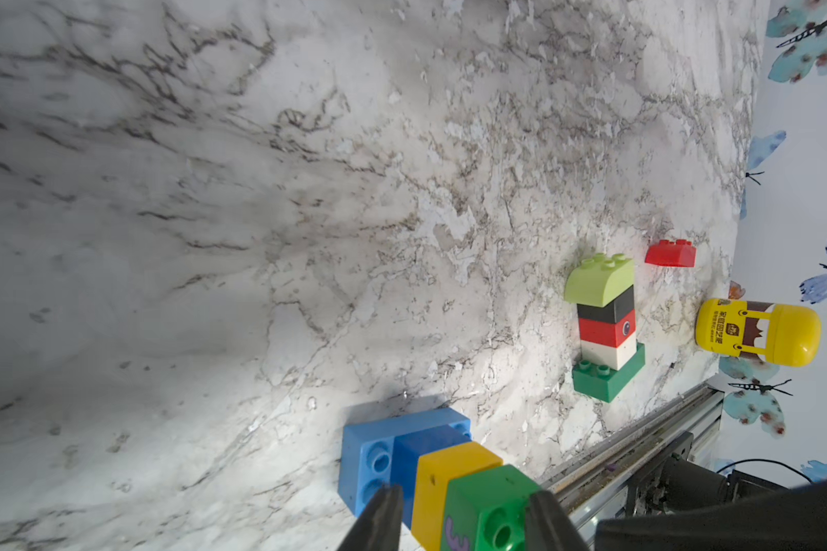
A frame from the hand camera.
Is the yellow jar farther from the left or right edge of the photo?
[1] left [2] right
1
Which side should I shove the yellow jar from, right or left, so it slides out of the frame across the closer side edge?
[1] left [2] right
1
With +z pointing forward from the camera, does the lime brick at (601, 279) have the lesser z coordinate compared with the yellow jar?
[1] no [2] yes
2
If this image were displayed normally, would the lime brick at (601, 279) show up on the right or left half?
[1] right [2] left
1
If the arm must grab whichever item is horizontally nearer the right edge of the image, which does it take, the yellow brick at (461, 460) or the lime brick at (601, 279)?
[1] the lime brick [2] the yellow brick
1
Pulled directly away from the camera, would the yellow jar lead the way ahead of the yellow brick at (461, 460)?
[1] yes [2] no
1
